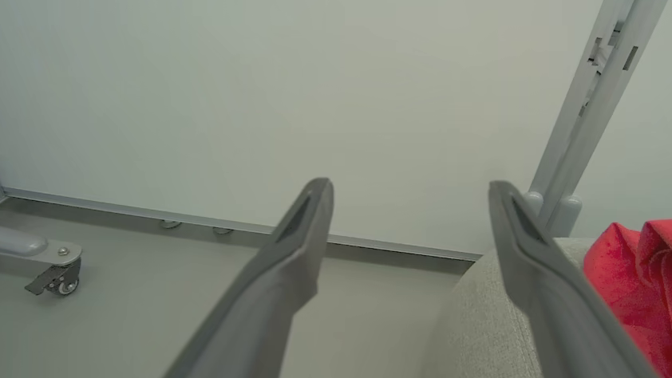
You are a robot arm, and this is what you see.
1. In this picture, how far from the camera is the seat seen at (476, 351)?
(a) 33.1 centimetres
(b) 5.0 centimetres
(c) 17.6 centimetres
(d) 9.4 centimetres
a
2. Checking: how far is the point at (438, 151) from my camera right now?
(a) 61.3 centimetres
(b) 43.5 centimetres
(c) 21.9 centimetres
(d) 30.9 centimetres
a
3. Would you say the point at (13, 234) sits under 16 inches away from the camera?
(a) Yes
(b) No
b
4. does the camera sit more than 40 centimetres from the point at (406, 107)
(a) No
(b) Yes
b
